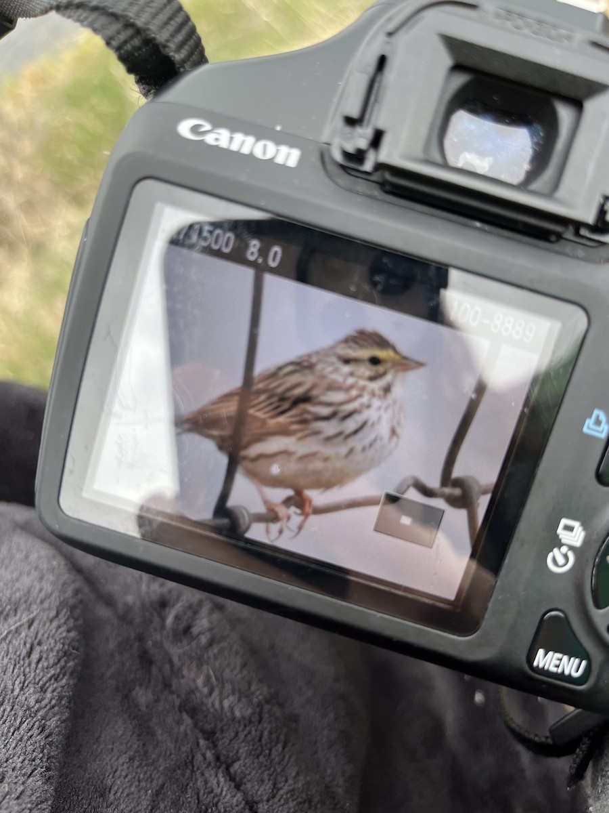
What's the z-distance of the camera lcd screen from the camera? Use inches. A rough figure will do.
6in
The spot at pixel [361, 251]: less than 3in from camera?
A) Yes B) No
B)
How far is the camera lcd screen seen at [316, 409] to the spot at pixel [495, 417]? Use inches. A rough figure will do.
1in
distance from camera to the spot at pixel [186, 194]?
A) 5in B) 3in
A)
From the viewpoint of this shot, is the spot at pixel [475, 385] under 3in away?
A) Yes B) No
B)
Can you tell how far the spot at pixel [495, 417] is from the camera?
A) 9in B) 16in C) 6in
C)
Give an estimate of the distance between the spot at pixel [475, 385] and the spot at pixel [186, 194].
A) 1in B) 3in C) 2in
C)
